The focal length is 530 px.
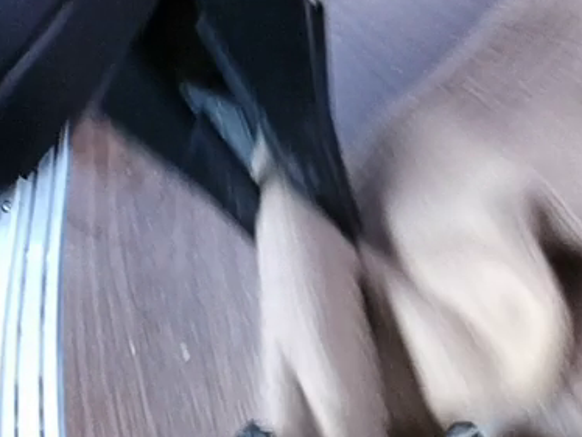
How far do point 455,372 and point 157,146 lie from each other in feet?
0.260

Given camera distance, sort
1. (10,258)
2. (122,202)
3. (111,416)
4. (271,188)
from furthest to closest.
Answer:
(10,258), (122,202), (111,416), (271,188)

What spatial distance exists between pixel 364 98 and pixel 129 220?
12.7 cm

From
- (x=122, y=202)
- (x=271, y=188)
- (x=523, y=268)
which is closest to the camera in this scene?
(x=523, y=268)

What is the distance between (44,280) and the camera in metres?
0.276

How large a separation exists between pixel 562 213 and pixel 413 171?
0.040m

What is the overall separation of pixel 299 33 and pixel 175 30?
4.4 centimetres

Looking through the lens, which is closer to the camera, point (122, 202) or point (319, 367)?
point (319, 367)

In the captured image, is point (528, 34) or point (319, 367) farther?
point (528, 34)

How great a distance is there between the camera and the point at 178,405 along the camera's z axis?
0.159 meters

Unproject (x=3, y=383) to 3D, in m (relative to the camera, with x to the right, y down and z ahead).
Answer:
(-0.162, 0.094, 0.259)

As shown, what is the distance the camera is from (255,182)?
0.427ft

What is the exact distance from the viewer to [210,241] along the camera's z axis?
184mm

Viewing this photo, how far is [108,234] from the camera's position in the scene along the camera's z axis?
24.4 cm

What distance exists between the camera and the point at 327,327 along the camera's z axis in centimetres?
10.4

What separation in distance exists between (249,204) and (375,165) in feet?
0.121

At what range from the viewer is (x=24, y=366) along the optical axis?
248mm

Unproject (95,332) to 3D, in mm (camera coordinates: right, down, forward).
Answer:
(-84, 49, 213)

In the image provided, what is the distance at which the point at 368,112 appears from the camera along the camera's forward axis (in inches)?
6.26

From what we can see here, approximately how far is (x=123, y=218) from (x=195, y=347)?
95mm

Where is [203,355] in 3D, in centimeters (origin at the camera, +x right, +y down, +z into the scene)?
(-2.8, 4.3, 16.2)

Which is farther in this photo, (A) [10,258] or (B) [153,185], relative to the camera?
(A) [10,258]

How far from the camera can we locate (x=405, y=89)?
0.152 metres
